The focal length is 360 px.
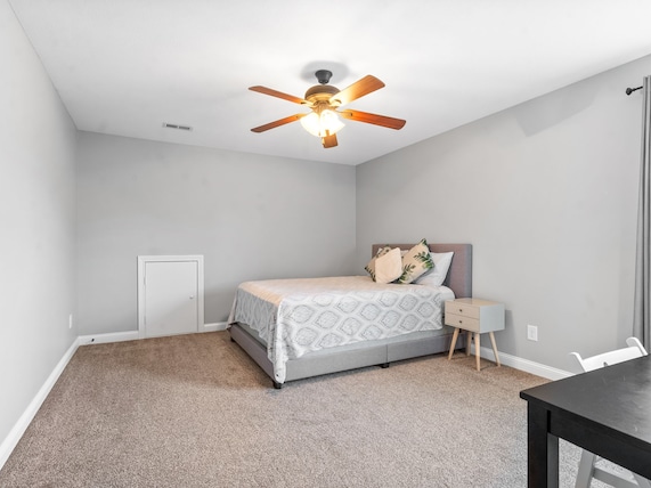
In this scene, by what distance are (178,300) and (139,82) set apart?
8.58ft

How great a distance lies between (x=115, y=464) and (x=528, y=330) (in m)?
3.23

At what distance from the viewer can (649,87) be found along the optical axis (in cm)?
243

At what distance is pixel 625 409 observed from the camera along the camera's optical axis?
34.6 inches

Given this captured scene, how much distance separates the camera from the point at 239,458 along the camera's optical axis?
1871mm

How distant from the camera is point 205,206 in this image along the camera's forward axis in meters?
4.66

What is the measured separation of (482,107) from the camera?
11.2ft

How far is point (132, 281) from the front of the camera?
4245 mm

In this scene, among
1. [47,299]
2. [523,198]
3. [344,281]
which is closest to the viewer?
[47,299]

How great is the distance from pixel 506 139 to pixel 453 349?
2.07 meters

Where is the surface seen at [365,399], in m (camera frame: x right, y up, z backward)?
(0.29, -1.14, -2.62)

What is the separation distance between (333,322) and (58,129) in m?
2.93

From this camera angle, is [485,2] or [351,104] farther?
[351,104]

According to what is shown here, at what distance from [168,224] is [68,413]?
2541 mm

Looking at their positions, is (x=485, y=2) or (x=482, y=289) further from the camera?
(x=482, y=289)

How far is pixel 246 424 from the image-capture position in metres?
2.23

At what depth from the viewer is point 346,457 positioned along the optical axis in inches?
74.6

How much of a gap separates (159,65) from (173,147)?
2.02m

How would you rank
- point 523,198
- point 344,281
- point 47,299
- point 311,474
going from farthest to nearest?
point 344,281 > point 523,198 > point 47,299 > point 311,474

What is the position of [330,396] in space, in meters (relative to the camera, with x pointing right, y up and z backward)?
(0.03, -1.14, -2.68)

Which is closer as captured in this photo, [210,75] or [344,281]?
[210,75]

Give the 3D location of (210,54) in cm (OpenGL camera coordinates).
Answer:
(-80, 131, -245)

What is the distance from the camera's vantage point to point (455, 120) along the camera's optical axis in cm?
374
